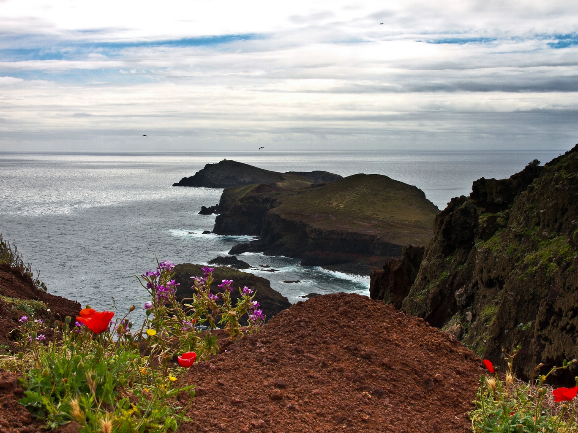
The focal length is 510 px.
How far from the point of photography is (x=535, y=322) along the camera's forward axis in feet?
20.8

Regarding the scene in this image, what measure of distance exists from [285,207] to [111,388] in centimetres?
7218

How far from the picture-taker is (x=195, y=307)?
5.25m

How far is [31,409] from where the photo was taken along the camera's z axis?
11.1 feet

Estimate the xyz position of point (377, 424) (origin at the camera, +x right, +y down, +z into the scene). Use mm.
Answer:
(633, 1484, 3657)

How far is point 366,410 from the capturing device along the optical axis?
3804 mm

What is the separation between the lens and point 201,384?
3.95 meters

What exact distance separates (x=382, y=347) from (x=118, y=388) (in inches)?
91.4

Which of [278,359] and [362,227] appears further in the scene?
[362,227]

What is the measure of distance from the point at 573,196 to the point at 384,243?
50.9 m

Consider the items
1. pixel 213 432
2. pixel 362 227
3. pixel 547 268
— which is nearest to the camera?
pixel 213 432

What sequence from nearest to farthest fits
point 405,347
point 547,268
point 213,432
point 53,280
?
point 213,432 → point 405,347 → point 547,268 → point 53,280

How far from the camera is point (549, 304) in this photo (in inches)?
248

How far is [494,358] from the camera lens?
6.33 meters

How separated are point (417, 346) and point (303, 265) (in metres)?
52.6

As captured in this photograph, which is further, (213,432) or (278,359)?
(278,359)

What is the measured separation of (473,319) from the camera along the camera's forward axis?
804 cm

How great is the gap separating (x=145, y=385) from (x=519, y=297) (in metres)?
5.04

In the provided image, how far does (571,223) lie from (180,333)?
5.64 m

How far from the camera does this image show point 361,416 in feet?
12.2

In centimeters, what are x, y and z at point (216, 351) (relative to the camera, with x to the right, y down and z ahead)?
(-68, 125, 470)

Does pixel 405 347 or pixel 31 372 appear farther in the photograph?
pixel 405 347

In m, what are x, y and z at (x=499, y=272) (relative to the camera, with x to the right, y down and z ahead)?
(3.21, 0.86, 7.89)
